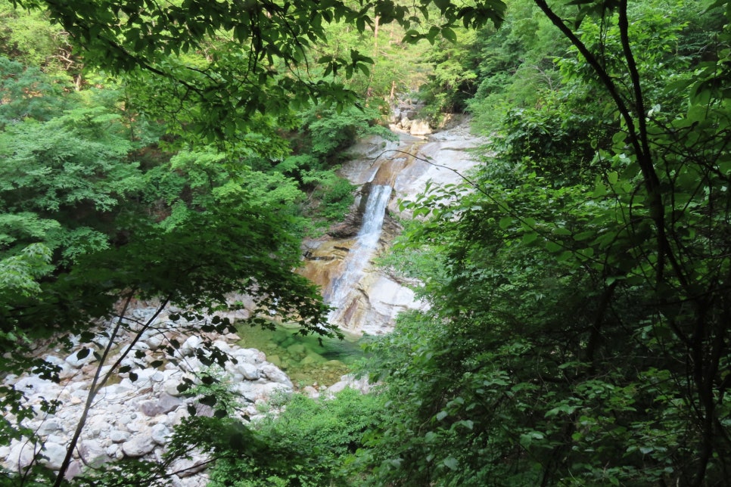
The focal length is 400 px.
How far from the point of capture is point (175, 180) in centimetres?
1364

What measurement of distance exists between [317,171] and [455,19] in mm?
14038

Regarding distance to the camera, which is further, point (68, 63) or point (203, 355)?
point (68, 63)

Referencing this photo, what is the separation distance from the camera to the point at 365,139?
17094 mm

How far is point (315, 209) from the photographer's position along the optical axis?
49.4ft

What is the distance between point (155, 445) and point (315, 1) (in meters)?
6.72

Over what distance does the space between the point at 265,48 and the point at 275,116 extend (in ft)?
1.60

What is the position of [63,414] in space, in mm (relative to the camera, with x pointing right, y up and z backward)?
(-5386, -3040, -7074)

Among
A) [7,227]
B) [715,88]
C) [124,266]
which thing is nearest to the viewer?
[715,88]

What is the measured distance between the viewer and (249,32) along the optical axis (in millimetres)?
2076

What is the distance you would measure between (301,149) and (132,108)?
543 inches

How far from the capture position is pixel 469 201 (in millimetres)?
2461

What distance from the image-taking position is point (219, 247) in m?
2.09

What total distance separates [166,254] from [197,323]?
0.53 meters

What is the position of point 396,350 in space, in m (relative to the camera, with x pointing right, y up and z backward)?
(0.32, -1.11, -4.13)

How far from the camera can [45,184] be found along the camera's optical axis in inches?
404

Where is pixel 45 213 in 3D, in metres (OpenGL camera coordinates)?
(-8.72, 0.82, -10.83)

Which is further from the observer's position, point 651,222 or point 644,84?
point 644,84

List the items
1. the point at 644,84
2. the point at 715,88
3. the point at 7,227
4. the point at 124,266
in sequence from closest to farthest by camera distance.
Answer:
the point at 715,88, the point at 124,266, the point at 644,84, the point at 7,227

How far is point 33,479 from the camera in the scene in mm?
1890

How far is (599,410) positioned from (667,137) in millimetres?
1354

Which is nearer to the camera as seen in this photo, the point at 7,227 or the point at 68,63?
the point at 7,227

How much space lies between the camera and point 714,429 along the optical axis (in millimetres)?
1209
